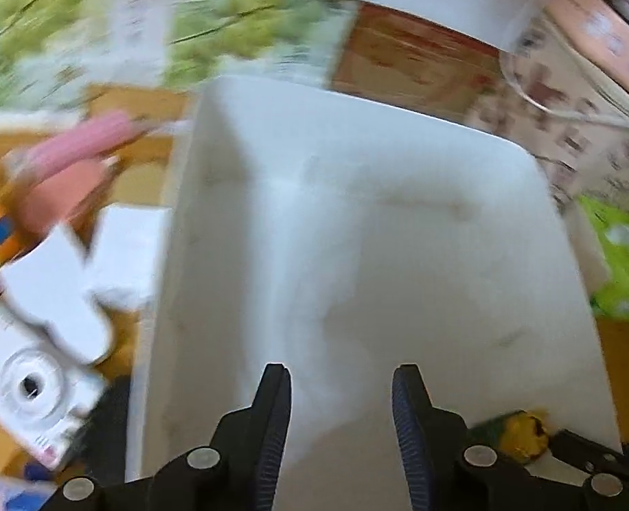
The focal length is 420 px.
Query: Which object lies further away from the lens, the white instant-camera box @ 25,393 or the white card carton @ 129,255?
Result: Probably the white card carton.
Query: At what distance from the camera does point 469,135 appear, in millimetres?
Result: Approximately 282 millimetres.
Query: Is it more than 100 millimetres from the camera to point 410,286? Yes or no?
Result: Yes
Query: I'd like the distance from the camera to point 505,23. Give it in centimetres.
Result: Estimated at 33.4 centimetres.
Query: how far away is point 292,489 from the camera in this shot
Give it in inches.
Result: Approximately 8.3 inches.
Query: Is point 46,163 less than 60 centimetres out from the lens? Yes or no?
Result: Yes
